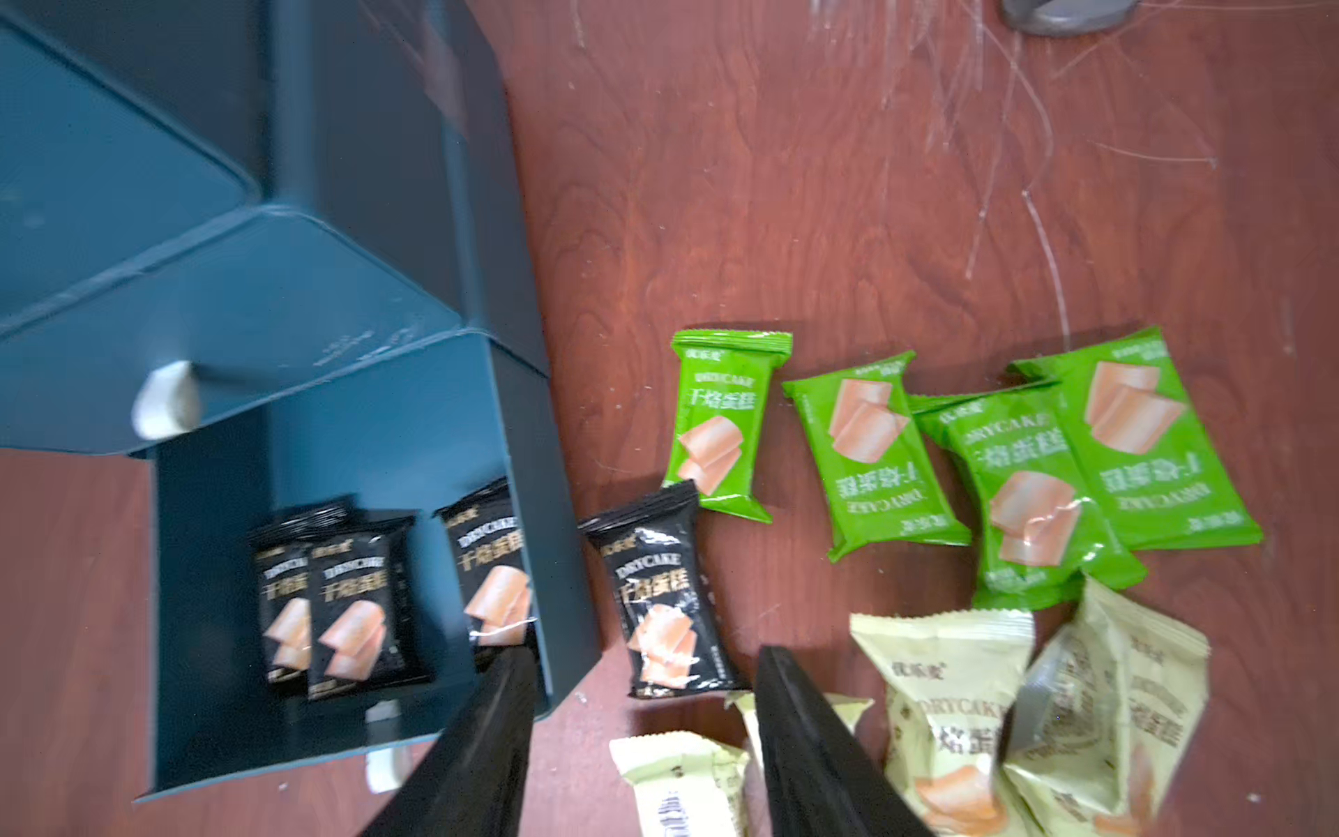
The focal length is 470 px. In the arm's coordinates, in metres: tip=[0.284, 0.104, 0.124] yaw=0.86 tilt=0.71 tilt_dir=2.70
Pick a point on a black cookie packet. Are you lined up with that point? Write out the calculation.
Black cookie packet: pixel (644, 538)
Where the gripper would land if lowered vertically: (708, 605)
Offset right in the picture ≈ -0.026 m
Offset up in the picture ≈ 0.024 m
Picture right, in the arm's axes = (cos(yaw), sin(yaw)) = (cos(0.86), sin(0.86)) = (0.652, 0.758)
Picture up, in the arm's axes = (-sin(yaw), cos(yaw)) = (-0.758, 0.652)
Move = offset right × picture right + offset up × picture up = -0.026 × (0.652, 0.758) + 0.024 × (-0.758, 0.652) = (-0.035, -0.004) m
New position = tip + move = (0.284, 0.104) + (-0.035, -0.004) = (0.249, 0.100) m
Length of the move = √((-0.035)² + (-0.004)²) = 0.035 m
Lined up (within 0.02 m)? 0.035 ≥ 0.02, so no
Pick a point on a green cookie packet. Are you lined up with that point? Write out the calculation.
Green cookie packet: pixel (886, 495)
Where the gripper would land if lowered vertically: (708, 605)
Offset right in the picture ≈ 0.069 m
Offset up in the picture ≈ 0.040 m
Picture right, in the arm's axes = (cos(yaw), sin(yaw)) = (cos(0.86), sin(0.86)) = (0.652, 0.758)
Picture up, in the arm's axes = (-sin(yaw), cos(yaw)) = (-0.758, 0.652)
Move = offset right × picture right + offset up × picture up = 0.069 × (0.652, 0.758) + 0.040 × (-0.758, 0.652) = (0.015, 0.078) m
New position = tip + move = (0.284, 0.104) + (0.015, 0.078) = (0.299, 0.182) m
Length of the move = √(0.015² + 0.078²) = 0.079 m
Lined up (within 0.02 m)? 0.079 ≥ 0.02, so no
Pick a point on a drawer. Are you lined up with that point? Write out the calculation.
Drawer: pixel (402, 434)
Where the gripper would land if lowered vertically: (708, 605)
Offset right in the picture ≈ -0.169 m
Offset up in the picture ≈ 0.074 m
Picture right, in the arm's axes = (cos(yaw), sin(yaw)) = (cos(0.86), sin(0.86)) = (0.652, 0.758)
Picture up, in the arm's axes = (-sin(yaw), cos(yaw)) = (-0.758, 0.652)
Move = offset right × picture right + offset up × picture up = -0.169 × (0.652, 0.758) + 0.074 × (-0.758, 0.652) = (-0.166, -0.080) m
New position = tip + move = (0.284, 0.104) + (-0.166, -0.080) = (0.118, 0.024) m
Length of the move = √((-0.166)² + (-0.080)²) = 0.184 m
Lined up (within 0.02 m)? 0.184 ≥ 0.02, so no
